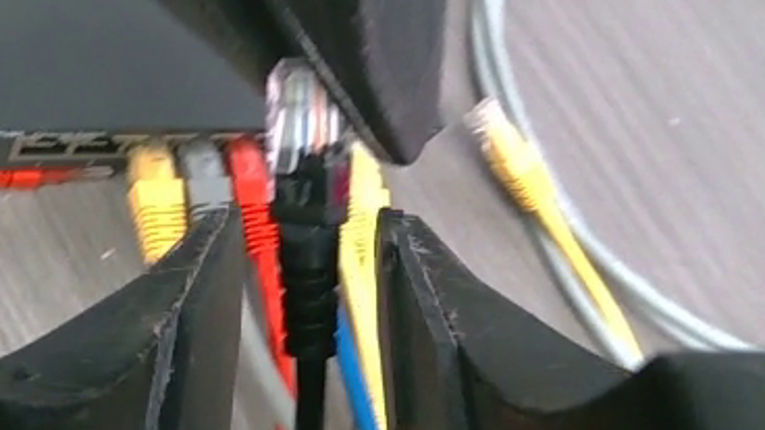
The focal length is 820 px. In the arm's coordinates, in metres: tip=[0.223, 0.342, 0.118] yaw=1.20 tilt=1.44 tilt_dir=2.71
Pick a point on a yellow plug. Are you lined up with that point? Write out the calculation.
Yellow plug: pixel (154, 183)
Spot straight below the gripper: (312, 238)
Gap right in the picture ≈ -0.017 m
Gap up in the picture ≈ 0.044 m
Picture right, in the arm's axes = (cos(yaw), sin(yaw)) = (cos(1.20), sin(1.20)) = (0.362, 0.932)
Picture up, in the arm's axes = (-sin(yaw), cos(yaw)) = (-0.932, 0.362)
Move = gap right × picture right + gap up × picture up = -0.017 × (0.362, 0.932) + 0.044 × (-0.932, 0.362) = (-0.047, 0.000) m
New position = tip + move = (0.223, 0.342) + (-0.047, 0.000) = (0.176, 0.342) m
Distance to move = √((-0.047)² + 0.000²) = 0.047 m
Lined up (within 0.02 m)? 0.047 ≥ 0.02, so no
